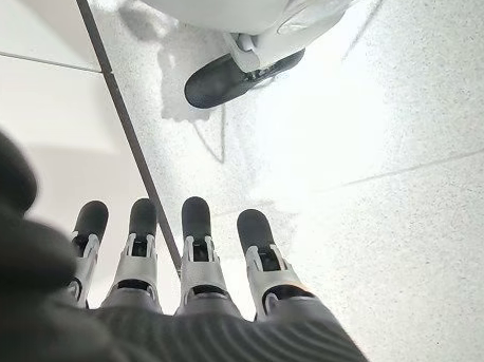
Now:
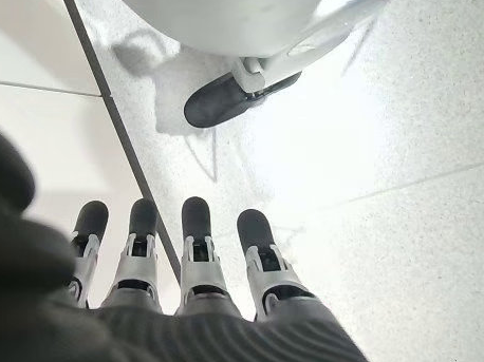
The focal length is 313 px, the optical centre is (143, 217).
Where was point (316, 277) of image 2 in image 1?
[307, 258]
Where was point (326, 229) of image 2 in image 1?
[319, 212]
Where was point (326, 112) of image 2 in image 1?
[326, 95]
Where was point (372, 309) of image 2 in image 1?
[359, 291]
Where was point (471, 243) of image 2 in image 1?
[460, 230]
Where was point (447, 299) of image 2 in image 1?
[433, 283]
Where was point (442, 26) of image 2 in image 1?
[446, 12]
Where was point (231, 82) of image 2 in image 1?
[231, 62]
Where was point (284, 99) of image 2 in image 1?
[285, 81]
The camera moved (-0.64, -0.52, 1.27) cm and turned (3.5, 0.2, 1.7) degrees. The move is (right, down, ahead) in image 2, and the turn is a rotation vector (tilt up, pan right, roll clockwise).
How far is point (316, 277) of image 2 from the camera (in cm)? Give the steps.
Same point in image 1: (307, 258)
Lens distortion: small
Corrected for the turn = (307, 258) rotated by (-3.5, -0.2, -1.7) degrees = (309, 273)
Disparity in x = 309 − 316 = -7 px, too small to triangulate
Depth by eye ≈ 55.7 cm
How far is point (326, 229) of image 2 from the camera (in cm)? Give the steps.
Same point in image 1: (319, 212)
Lens distortion: small
Corrected for the turn = (319, 212) rotated by (-3.5, -0.2, -1.7) degrees = (318, 226)
Disparity in x = 318 − 326 = -8 px, too small to triangulate
Depth by eye ≈ 53.4 cm
